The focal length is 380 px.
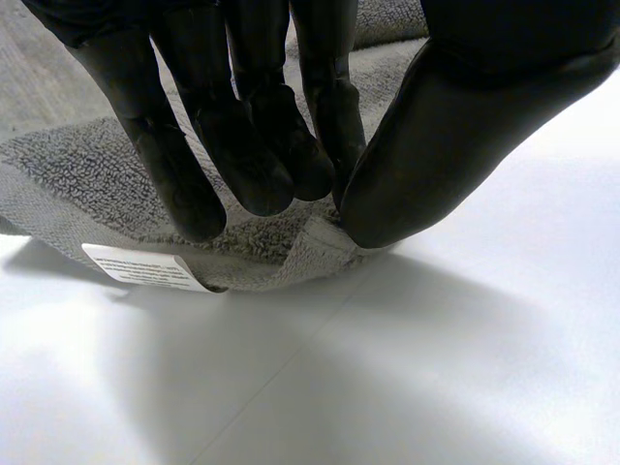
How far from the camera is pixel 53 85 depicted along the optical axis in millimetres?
492

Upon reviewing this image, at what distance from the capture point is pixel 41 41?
0.47m

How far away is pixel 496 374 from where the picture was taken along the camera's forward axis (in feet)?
0.46

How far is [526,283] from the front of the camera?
166 mm

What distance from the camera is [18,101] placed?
471 mm

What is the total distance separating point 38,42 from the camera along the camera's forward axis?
472mm

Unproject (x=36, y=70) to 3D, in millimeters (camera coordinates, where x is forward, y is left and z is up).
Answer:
(477, 348, 210)

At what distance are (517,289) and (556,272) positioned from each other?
2.1 cm

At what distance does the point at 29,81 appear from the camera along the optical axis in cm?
47.5

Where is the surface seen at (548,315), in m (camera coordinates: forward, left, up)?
(0.156, -0.099, -0.033)

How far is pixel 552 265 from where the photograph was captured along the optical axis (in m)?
0.17
